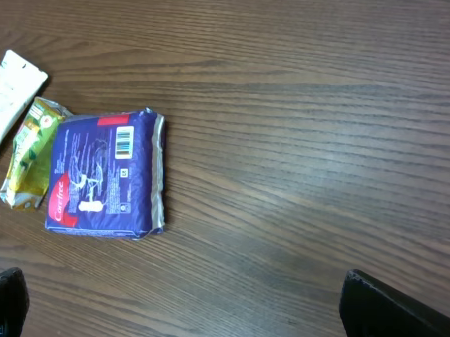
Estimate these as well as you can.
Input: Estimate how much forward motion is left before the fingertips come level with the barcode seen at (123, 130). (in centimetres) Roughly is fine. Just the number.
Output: 24
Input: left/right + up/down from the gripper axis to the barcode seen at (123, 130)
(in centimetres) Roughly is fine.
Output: left: 6, down: 3
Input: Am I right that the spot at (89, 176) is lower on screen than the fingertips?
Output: no
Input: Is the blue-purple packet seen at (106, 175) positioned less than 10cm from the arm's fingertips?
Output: no
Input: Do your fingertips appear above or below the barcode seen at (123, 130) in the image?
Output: below
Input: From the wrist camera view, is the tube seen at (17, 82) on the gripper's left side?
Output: yes
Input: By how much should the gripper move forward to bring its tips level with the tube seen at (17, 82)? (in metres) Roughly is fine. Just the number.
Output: 0.36
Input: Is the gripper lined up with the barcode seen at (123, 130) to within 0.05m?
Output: no
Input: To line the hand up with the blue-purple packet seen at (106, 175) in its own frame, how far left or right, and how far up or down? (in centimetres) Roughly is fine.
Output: left: 8, down: 7
